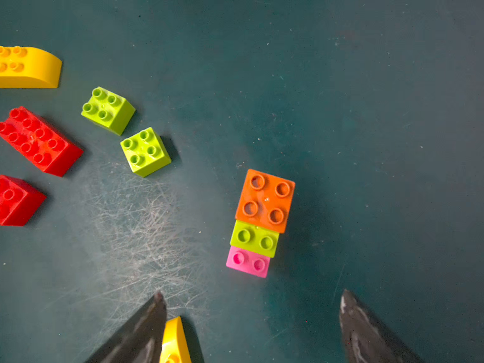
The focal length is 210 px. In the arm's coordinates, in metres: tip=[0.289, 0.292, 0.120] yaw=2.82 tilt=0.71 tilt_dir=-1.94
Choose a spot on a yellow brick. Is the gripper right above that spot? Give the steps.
Yellow brick: pixel (20, 67)
Spot straight below the gripper: (242, 273)
Error right in the image ≈ -0.234 m
Error up in the image ≈ 0.187 m
Image right, in the arm's axes = (cos(yaw), sin(yaw)) = (cos(2.82), sin(2.82)) = (-0.949, 0.316)
Image up, in the arm's axes = (-sin(yaw), cos(yaw)) = (-0.316, -0.949)
Move = error right × image right + error up × image up = -0.234 × (-0.949, 0.316) + 0.187 × (-0.316, -0.949) = (0.163, -0.251) m
Goal = tip + move = (0.289, 0.292) + (0.163, -0.251) = (0.452, 0.041) m
Distance to move = √(0.163² + (-0.251)²) = 0.299 m
Lined up (within 0.02 m)? 0.299 ≥ 0.02, so no
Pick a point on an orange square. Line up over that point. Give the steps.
Orange square: pixel (266, 200)
Spot straight below the gripper: (242, 273)
Error right in the image ≈ 0.012 m
Error up in the image ≈ 0.052 m
Image right, in the arm's axes = (cos(yaw), sin(yaw)) = (cos(2.82), sin(2.82)) = (-0.949, 0.316)
Image up, in the arm's axes = (-sin(yaw), cos(yaw)) = (-0.316, -0.949)
Move = error right × image right + error up × image up = 0.012 × (-0.949, 0.316) + 0.052 × (-0.316, -0.949) = (-0.028, -0.046) m
Goal = tip + move = (0.289, 0.292) + (-0.028, -0.046) = (0.261, 0.246) m
Distance to move = √((-0.028)² + (-0.046)²) = 0.054 m
Lined up to begin with (within 0.02 m)? 0.054 ≥ 0.02, so no
